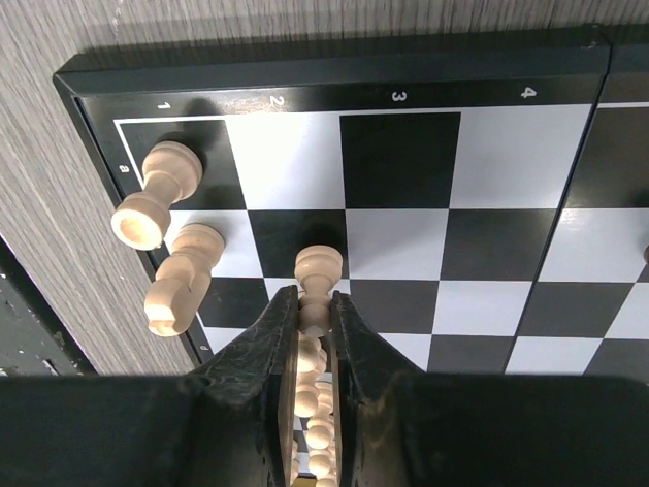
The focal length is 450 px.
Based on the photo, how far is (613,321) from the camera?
0.536 ft

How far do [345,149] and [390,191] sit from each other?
0.064 feet

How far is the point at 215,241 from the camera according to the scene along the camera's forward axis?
14.9 cm

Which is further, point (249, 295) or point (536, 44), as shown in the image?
point (249, 295)

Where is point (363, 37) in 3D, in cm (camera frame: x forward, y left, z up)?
(12.0, -1.0, 5.5)

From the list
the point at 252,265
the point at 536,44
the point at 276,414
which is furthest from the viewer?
the point at 252,265

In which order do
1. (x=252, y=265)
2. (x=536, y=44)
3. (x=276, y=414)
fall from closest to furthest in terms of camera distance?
(x=276, y=414), (x=536, y=44), (x=252, y=265)

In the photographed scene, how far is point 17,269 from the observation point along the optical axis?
0.678 feet

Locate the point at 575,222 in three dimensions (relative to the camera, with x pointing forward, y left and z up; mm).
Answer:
(135, -76, 6)

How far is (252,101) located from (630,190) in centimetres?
10.8

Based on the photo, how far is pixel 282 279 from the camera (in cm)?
16.4

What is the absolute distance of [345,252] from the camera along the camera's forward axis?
0.500 feet

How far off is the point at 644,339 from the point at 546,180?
9.2cm

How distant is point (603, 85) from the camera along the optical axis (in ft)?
0.351

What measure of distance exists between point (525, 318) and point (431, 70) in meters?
0.103

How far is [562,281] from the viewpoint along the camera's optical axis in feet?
0.498

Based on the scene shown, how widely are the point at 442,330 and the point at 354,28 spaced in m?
0.115

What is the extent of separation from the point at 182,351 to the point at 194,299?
0.115 metres

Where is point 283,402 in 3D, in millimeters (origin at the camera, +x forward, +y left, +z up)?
(86, 8, -31)

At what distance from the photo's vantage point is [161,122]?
0.409ft

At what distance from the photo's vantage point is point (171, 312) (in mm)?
125

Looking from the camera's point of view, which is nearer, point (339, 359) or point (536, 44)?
point (339, 359)

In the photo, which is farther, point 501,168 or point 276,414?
point 501,168
